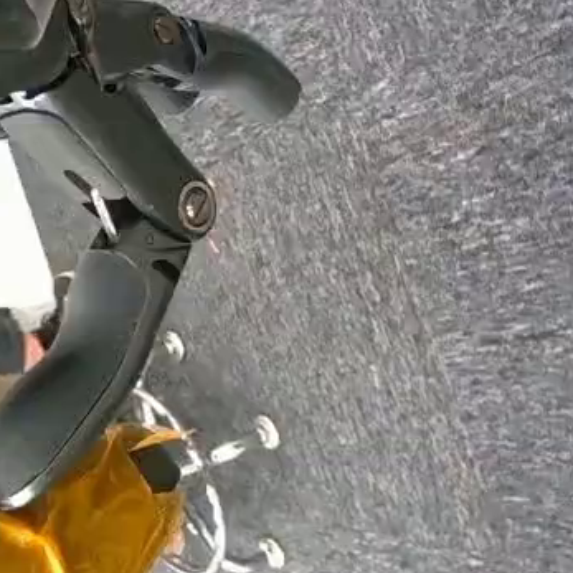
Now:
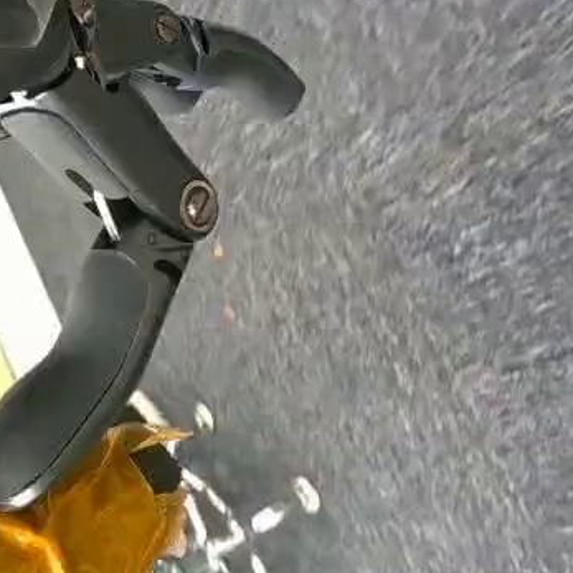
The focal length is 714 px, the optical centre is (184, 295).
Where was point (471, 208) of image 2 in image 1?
[477, 178]
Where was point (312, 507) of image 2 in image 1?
[271, 444]
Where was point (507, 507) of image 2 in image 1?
[462, 470]
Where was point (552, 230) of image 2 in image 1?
[555, 212]
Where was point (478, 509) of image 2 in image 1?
[433, 468]
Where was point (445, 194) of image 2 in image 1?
[452, 159]
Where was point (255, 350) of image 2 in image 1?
[234, 287]
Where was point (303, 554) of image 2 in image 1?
[255, 486]
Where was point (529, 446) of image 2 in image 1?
[493, 417]
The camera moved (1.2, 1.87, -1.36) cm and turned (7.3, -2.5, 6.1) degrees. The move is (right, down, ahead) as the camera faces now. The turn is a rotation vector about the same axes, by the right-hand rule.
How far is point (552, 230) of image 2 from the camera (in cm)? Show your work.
Same point in image 1: (555, 212)
Lens distortion: small
Without the rotation = (555, 212) rotated by (-7.3, 2.5, -6.1) degrees = (585, 261)
Parallax in x = 585 − 552 = 33 px
Pixels from centre = 585 − 184 = 401 px
Depth = (focal length × move right − pixels from centre × move ahead) / parallax = (714 × 1.2 − 401 × (-1.36)) / 33 = (856.8 − (-545.36)) / 33 = 1402.16 / 33 = 42.5 cm
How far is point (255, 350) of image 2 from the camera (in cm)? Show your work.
Same point in image 1: (234, 287)
Lens distortion: small
Without the rotation = (234, 287) rotated by (-7.3, 2.5, -6.1) degrees = (270, 371)
Parallax in y = 371 − 350 = 21 px
Pixels from centre = 371 − 295 = 76 px
Depth = (focal length × move down − pixels from centre × move ahead) / parallax = (714 × 1.87 − 76 × (-1.36)) / 21 = (1335.18 − (-103.36)) / 21 = 1438.54 / 21 = 68.5 cm
